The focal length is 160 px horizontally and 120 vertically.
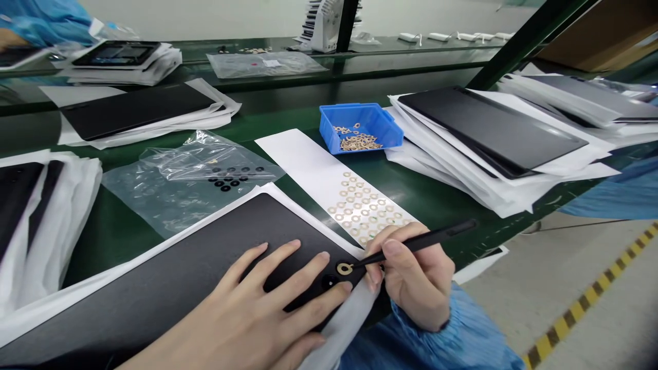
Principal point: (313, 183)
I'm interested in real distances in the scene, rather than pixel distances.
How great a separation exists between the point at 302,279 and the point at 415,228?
0.363ft

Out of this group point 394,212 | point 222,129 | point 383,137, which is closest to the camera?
point 394,212

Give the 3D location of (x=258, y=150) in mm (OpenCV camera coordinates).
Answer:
(-106, -83, 307)

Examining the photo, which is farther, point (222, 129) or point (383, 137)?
point (222, 129)

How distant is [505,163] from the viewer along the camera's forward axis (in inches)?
7.97

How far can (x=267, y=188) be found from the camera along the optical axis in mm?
213

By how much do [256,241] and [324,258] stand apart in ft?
0.230

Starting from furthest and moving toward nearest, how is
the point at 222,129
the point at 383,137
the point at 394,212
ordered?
the point at 222,129
the point at 383,137
the point at 394,212

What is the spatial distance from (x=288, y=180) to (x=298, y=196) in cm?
4.2

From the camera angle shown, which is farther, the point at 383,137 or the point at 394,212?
the point at 383,137

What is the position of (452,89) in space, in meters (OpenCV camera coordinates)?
(0.269, -0.242, 0.308)

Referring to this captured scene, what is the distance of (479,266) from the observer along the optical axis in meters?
0.617

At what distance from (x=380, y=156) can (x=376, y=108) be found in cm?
12.4

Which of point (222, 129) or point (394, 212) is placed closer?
point (394, 212)

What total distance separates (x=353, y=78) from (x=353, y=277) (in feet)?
2.824

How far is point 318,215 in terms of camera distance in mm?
229

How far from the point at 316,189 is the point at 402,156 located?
0.576 ft

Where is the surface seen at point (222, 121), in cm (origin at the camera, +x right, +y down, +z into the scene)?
(-20.0, -18.3, 35.2)

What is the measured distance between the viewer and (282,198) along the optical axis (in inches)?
8.03

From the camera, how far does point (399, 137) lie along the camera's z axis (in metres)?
0.273

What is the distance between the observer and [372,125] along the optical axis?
338 millimetres

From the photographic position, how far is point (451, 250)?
0.211m

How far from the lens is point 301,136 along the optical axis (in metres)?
0.329
